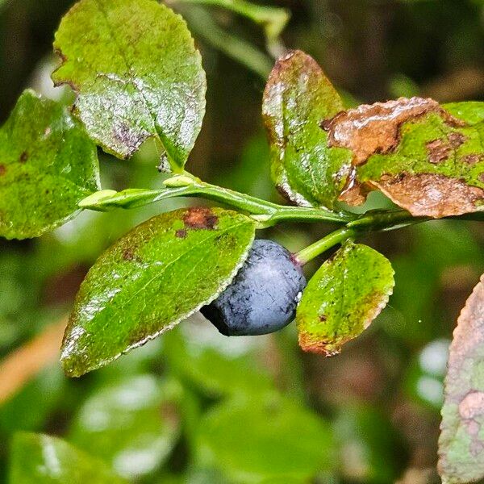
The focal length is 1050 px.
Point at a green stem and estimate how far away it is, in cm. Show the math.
Pixel: (214, 194)
Edge pixels: (84, 199), (352, 216)
Size in pixels = √((352 - 84)² + (216 - 199)²) = 269 px
Real size ≈ 1.9 cm
Distance = focal length × real size / size in pixels = 1050 × 1.9 / 269 = 7.4 cm
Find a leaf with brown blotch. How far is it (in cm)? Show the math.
Pixel: (302, 131)
Edge pixels: (291, 51), (315, 204)
Size in pixels = √((315 - 291)² + (204 - 51)²) = 155 px
Real size ≈ 1.1 cm
Distance = focal length × real size / size in pixels = 1050 × 1.1 / 155 = 7.5 cm
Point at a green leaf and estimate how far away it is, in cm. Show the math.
Pixel: (153, 282)
Edge pixels: (61, 355), (242, 214)
Size in pixels = √((242 - 61)² + (355 - 214)²) = 229 px
Real size ≈ 1.5 cm
Distance = focal length × real size / size in pixels = 1050 × 1.5 / 229 = 6.9 cm
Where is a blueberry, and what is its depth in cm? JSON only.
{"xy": [259, 293], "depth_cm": 7.0}
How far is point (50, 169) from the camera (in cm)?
7.6
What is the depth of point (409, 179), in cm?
7.0
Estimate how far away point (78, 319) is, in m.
0.069
